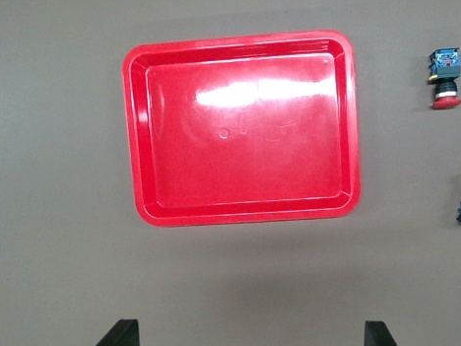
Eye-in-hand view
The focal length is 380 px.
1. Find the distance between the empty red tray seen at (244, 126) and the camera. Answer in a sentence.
The camera is separated from the empty red tray seen at (244, 126) by 57.0 centimetres.
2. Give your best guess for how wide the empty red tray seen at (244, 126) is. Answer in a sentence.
The span of the empty red tray seen at (244, 126) from edge to edge is 33.1 centimetres.
